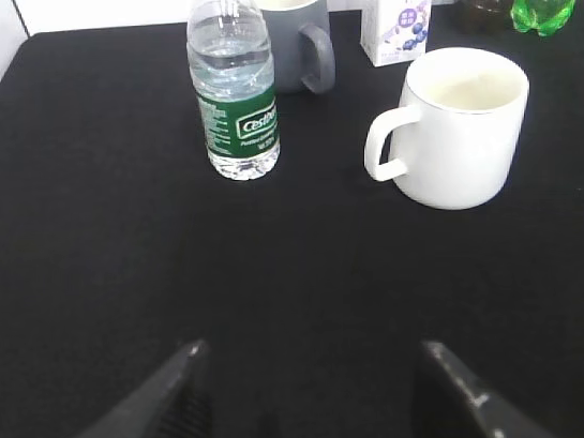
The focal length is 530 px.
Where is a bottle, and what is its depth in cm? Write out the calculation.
Position in the image: (229, 53)
Edges: (197, 93), (272, 83)
Size in the image = sqrt((272 - 197)**2 + (93 - 83)**2) = 76 px
True size ~ 5.4 cm
Distance from the camera = focal length * true size / size in the image = 530 * 5.4 / 76 = 37.7 cm
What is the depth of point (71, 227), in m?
0.396
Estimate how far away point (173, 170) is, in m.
0.437
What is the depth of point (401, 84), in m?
0.517
